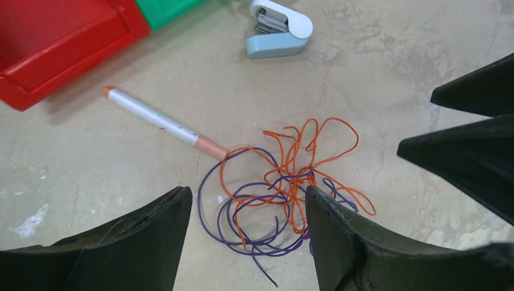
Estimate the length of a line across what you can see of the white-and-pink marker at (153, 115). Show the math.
True span ~ 12.3 cm
Endpoints: (104, 88), (225, 156)
Span in the image = sqrt((225 - 104)**2 + (156 - 88)**2) = 139 px
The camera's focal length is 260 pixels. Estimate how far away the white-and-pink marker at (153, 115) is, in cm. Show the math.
Distance from the camera = focal length * true span / span in the image = 260 * 12.3 / 139 = 23.0 cm
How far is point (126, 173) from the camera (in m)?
0.234
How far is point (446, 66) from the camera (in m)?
0.333
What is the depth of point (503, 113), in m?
0.171
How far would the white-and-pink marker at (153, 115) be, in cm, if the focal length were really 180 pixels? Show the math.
Distance from the camera = focal length * true span / span in the image = 180 * 12.3 / 139 = 15.9 cm
